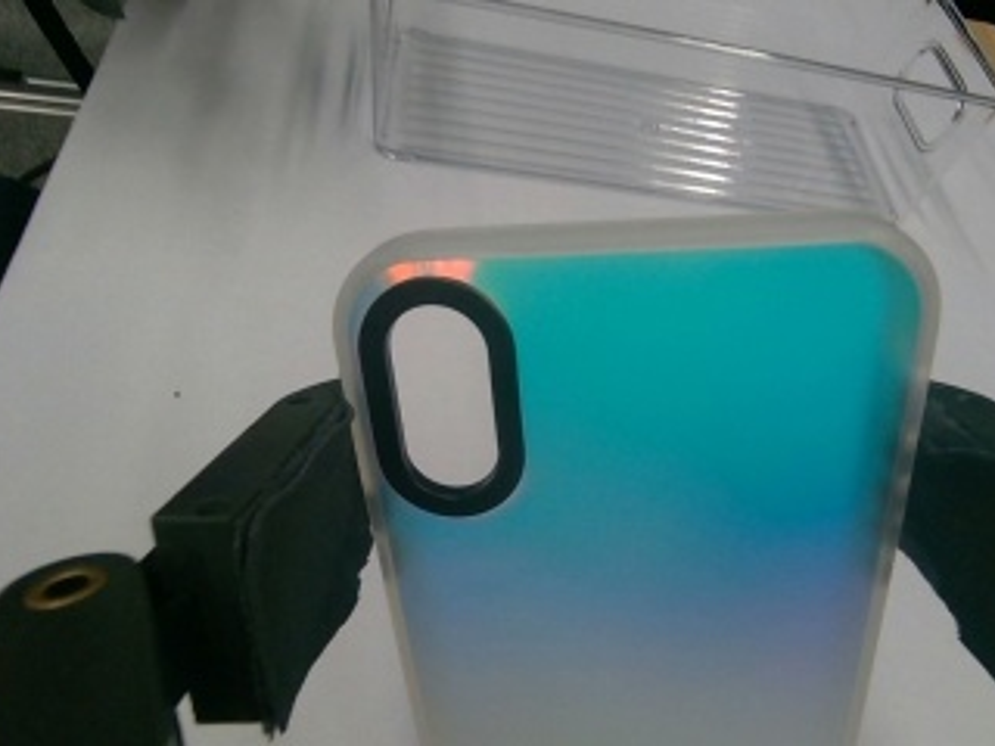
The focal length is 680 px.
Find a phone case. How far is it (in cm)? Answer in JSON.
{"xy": [635, 582], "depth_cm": 9.2}
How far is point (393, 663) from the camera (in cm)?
17.8
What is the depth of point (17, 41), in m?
1.087
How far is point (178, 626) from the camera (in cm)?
6.1
